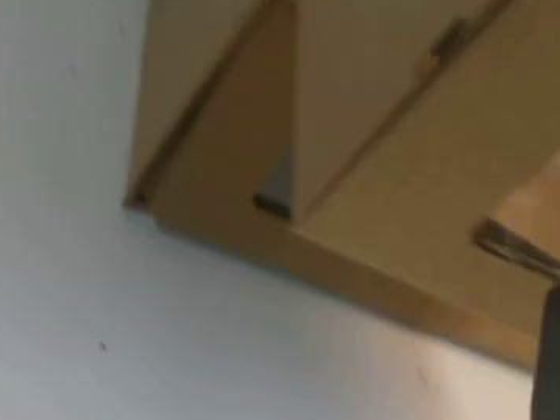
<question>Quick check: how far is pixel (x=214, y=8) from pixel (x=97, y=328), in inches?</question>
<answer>Best guess: 6.2 inches.</answer>
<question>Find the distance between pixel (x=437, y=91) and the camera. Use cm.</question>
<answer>Close to 23.3 centimetres.</answer>
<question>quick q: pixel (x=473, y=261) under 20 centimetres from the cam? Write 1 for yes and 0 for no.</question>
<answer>0</answer>
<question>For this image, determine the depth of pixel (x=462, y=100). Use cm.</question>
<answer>Roughly 23.5 centimetres.</answer>
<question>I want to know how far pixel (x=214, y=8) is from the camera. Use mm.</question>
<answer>Looks like 426 millimetres.</answer>
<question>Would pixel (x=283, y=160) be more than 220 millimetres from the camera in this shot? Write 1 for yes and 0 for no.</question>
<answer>1</answer>
